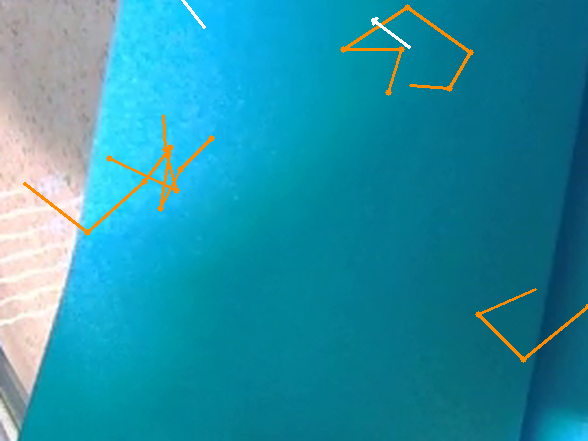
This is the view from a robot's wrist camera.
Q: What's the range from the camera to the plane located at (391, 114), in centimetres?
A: about 8.4 centimetres
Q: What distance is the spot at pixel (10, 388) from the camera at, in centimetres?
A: about 64.4 centimetres
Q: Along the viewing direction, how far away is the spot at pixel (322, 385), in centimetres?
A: about 9.6 centimetres
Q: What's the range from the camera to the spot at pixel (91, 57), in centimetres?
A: about 24.5 centimetres
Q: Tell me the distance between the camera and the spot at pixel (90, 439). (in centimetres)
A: about 10.8 centimetres
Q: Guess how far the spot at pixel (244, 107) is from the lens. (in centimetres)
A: about 8.8 centimetres
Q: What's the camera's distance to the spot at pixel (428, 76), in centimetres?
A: about 8.2 centimetres
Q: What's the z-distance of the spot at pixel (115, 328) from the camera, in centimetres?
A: about 10.2 centimetres
